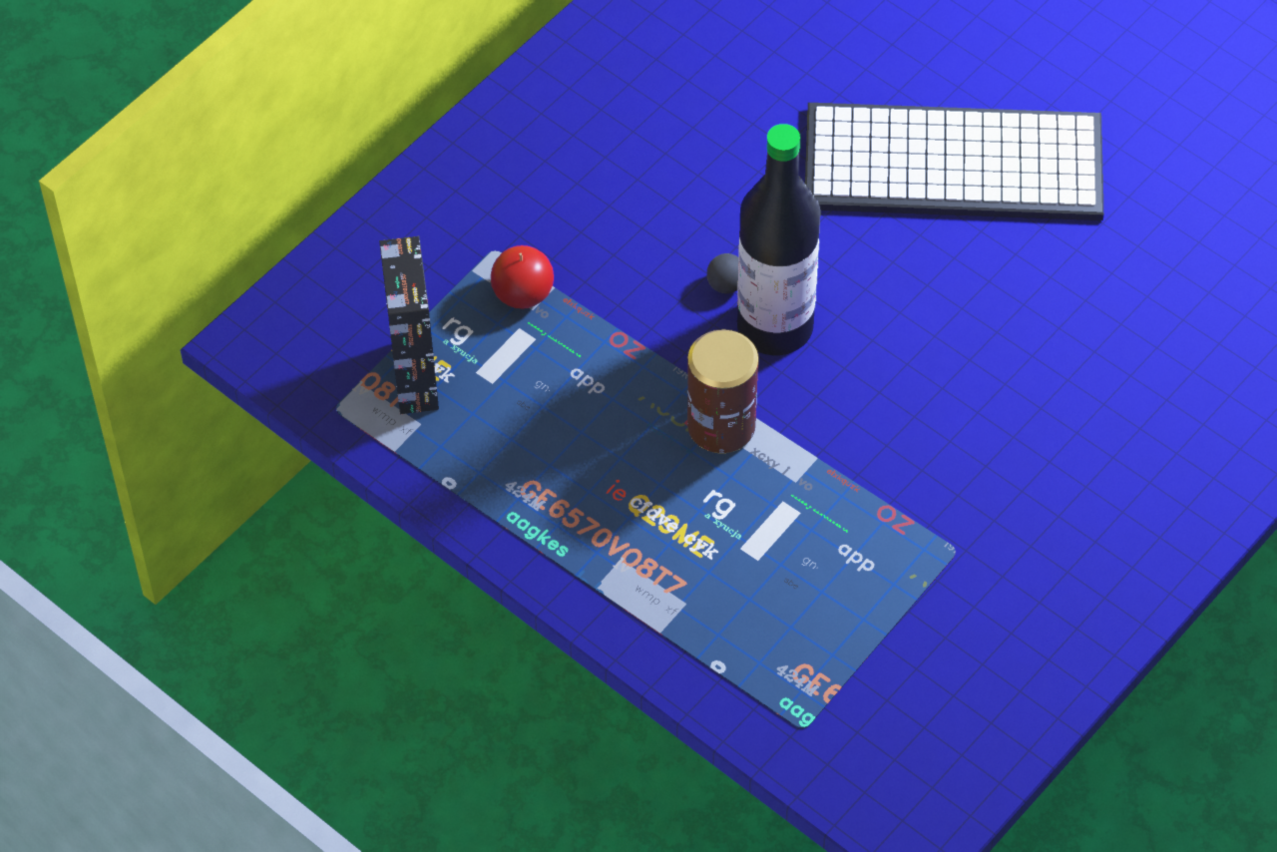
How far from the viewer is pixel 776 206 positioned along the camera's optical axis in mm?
3252

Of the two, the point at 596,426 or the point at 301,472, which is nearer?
the point at 596,426

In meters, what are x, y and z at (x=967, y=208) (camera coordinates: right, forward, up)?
(0.331, 3.510, 0.219)

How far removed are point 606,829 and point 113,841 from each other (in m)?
0.668

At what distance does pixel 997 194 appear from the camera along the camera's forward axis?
351.5cm

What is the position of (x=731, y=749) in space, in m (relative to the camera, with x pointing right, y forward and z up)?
(0.085, 3.194, -0.296)

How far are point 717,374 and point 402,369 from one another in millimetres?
305

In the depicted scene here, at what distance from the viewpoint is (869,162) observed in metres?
3.542

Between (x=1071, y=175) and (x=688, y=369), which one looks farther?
(x=1071, y=175)

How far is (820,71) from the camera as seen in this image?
142.68 inches

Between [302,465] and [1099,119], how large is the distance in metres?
1.090

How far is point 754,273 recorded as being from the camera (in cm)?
332.8

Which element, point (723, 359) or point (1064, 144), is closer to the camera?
point (723, 359)

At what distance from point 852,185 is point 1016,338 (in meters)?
0.237

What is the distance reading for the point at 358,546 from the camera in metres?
4.066

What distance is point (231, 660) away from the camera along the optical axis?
3.984 meters

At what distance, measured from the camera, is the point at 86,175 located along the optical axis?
11.120ft

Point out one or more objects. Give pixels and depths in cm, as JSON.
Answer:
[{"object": "bottle", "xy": [778, 251], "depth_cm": 328.5}, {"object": "can", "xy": [722, 391], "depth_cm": 327.1}]
